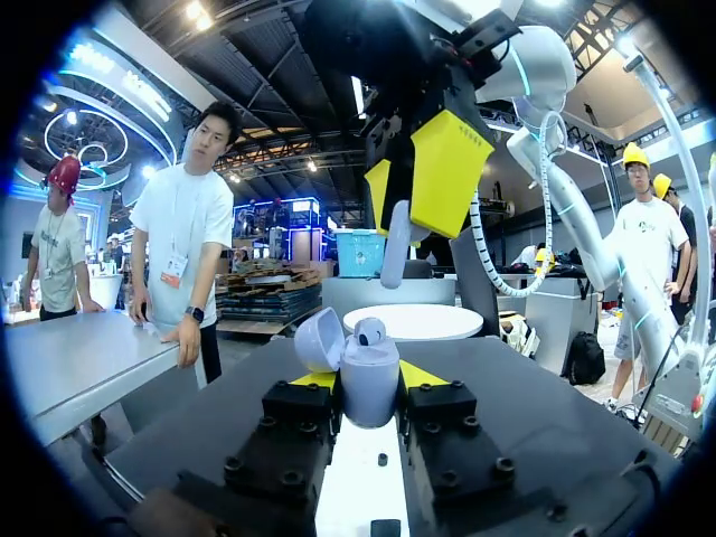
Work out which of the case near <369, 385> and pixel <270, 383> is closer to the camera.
The case near <369, 385>
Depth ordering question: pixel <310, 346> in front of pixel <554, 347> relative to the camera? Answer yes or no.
Yes
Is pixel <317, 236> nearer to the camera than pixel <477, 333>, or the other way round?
Pixel <477, 333>
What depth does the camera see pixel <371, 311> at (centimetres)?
Roughly 121.7 centimeters
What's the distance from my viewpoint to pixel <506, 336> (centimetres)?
Roughly 119.4 centimeters
